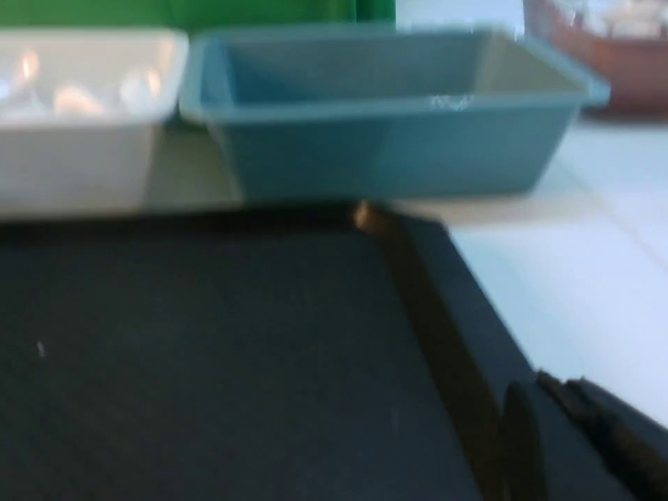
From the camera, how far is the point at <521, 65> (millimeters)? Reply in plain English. The distance from the camera to the point at <521, 65> comes out to 567 millimetres.
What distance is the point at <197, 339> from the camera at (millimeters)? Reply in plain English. As far as I can tell, the point at <197, 339> is 351 millimetres from the camera.
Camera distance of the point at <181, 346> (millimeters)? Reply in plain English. The distance from the camera to the point at <181, 346> is 346 millimetres.
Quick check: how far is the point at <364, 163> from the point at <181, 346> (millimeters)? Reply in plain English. Going straight from the point at <364, 163> to the point at <181, 346> covers 193 millimetres.
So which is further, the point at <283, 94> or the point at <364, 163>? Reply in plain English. Comparing how far the point at <283, 94> and the point at <364, 163> are from the camera, the farther is the point at <283, 94>.
